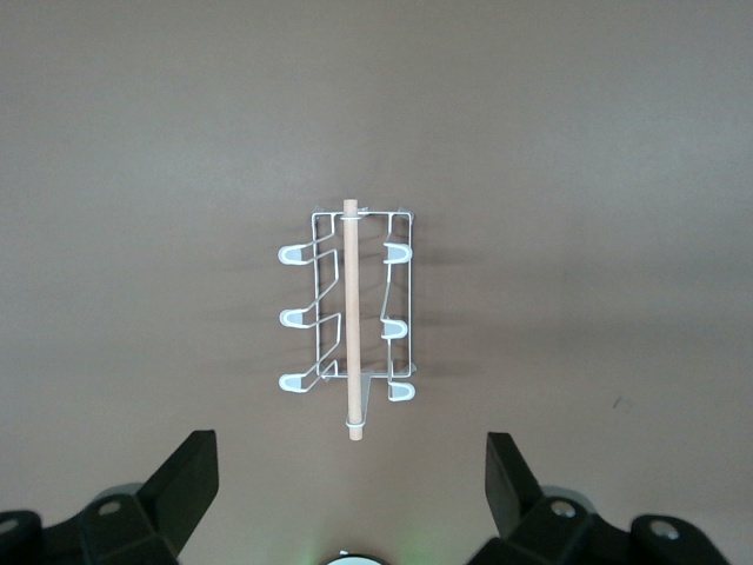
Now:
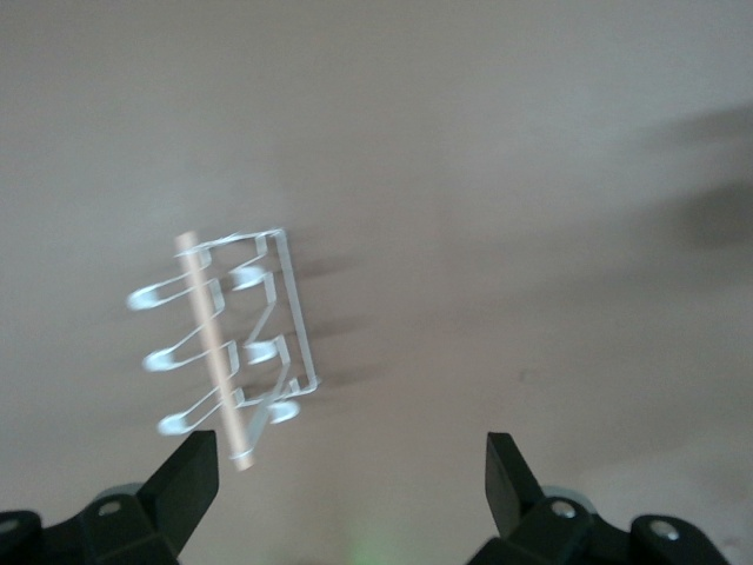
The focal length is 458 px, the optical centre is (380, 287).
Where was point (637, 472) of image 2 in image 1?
[715, 526]
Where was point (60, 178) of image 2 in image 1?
[209, 125]
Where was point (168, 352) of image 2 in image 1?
[301, 312]
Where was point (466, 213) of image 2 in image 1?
[597, 230]
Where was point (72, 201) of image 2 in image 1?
[215, 149]
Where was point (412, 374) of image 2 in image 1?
[507, 380]
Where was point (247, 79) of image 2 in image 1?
[408, 58]
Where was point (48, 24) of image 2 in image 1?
out of view
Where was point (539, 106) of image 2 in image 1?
[696, 134]
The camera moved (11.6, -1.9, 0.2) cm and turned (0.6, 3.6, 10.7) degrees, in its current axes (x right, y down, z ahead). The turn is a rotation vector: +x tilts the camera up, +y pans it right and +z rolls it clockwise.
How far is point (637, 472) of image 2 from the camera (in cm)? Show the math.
In image 1: (715, 526)
Lens distortion: small
Without the rotation = (715, 526) rotated by (-0.6, -3.6, -10.7) degrees = (711, 460)
Disparity in x = 711 - 637 = 74 px
Pixels from centre = 711 - 380 = 331 px
Depth = (focal length × move right - pixels from centre × move ahead) / disparity = (458 × 11.6 - 331 × 0.2) / 74 = (5312.8 - 66.2) / 74 = 5246.6 / 74 = 70.9 cm
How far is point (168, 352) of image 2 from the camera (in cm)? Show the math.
In image 1: (301, 312)
Lens distortion: small
Without the rotation = (301, 312) rotated by (-0.6, -3.6, -10.7) degrees = (278, 334)
Disparity in x = 278 - 168 = 110 px
Pixels from centre = 278 - 380 = -102 px
Depth = (focal length × move right - pixels from centre × move ahead) / disparity = (458 × 11.6 - (-102) × 0.2) / 110 = (5312.8 - (-20.4)) / 110 = 5333.2 / 110 = 48.5 cm
